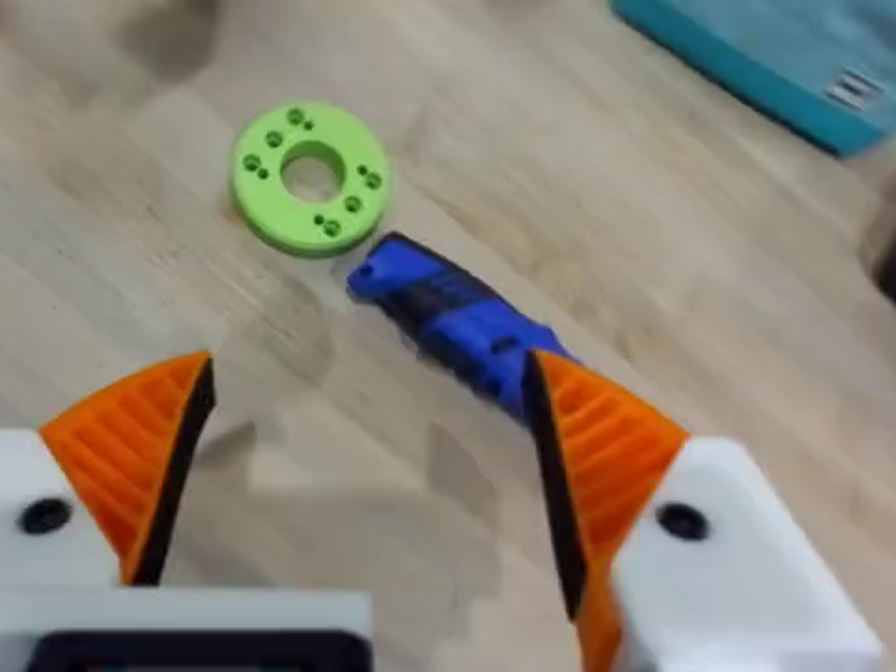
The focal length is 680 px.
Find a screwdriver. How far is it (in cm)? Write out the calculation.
Pixel: (463, 335)
Edge pixels: (432, 357), (483, 283)
Apparent size = √((483 − 432)² + (357 − 283)²) = 90 px
Physical size ≈ 5.0 cm
Depth = focal length × physical size ÷ apparent size = 680 × 5.0 ÷ 90 = 37.8 cm
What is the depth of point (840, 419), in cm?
44.5
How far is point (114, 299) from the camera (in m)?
0.370
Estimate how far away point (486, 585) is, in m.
0.381
